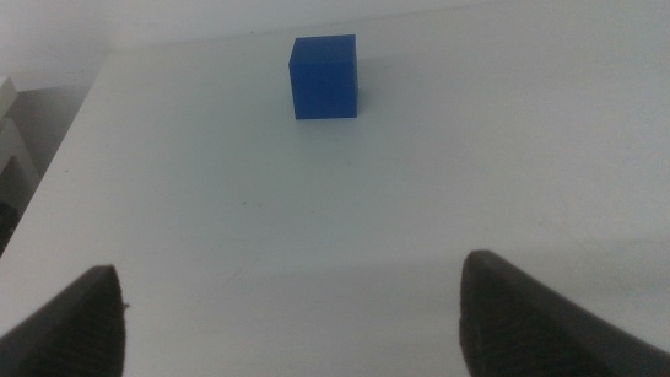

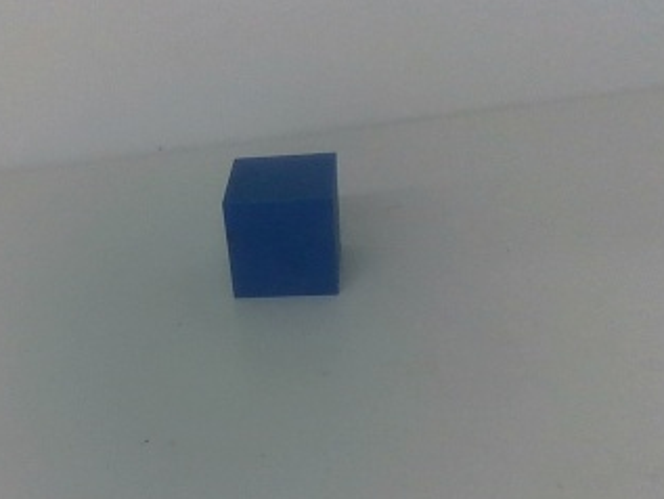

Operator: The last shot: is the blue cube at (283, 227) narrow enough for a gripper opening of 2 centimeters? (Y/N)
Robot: N.
